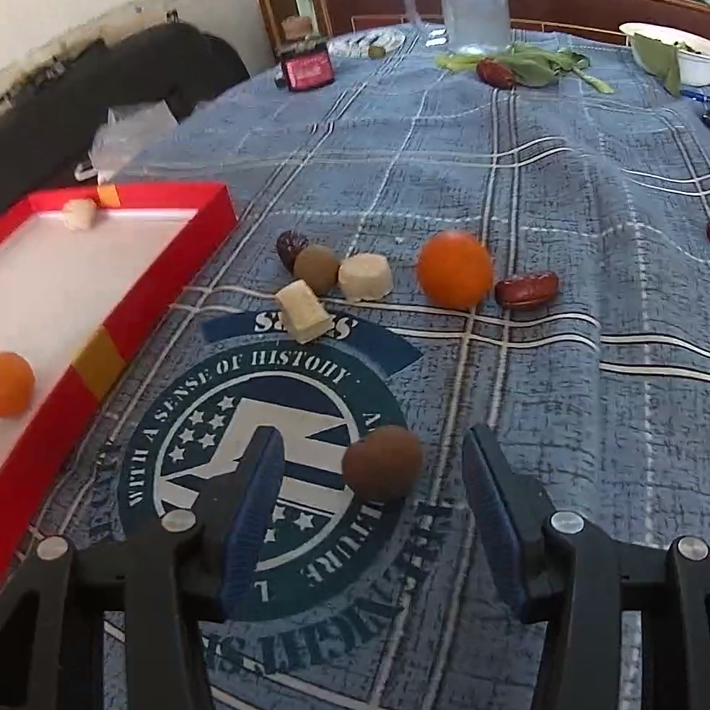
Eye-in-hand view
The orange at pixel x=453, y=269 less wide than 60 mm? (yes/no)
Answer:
yes
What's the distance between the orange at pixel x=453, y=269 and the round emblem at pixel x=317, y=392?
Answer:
~73 mm
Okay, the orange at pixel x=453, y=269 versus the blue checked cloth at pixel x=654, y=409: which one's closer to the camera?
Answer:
the blue checked cloth
